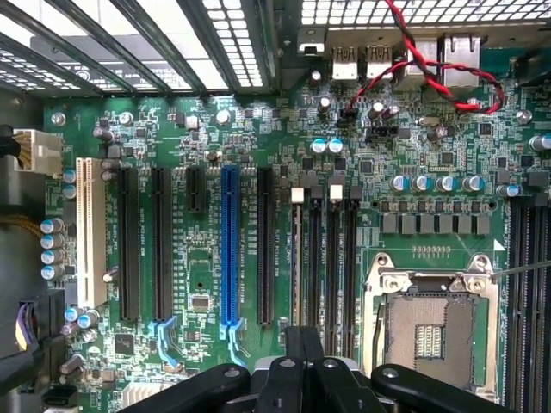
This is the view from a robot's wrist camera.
1. Find the distance between the ram at x=298, y=258 and the camera.
a: 37 centimeters
b: 131 centimeters
c: 70 centimeters
d: 20 centimeters
d
2. camera to the spot at pixel x=220, y=362 distance pls
a: 10 centimeters
b: 20 centimeters
b
3. Is the spot at pixel x=425, y=56 located more distant from the camera compared to the spot at pixel x=455, y=351?
a: No
b: Yes
a
4. Estimate depth: the white latch at x=298, y=194.
a: 37 centimeters
b: 18 centimeters
b
5. Quick one: depth of the spot at pixel x=239, y=191?
a: 90 centimeters
b: 42 centimeters
c: 20 centimeters
c
6. What is the true 3D distance from the ram at x=298, y=258 to the white latch at x=298, y=194?
a: 2 centimeters
b: 4 centimeters
c: 1 centimeter
d: 9 centimeters
b
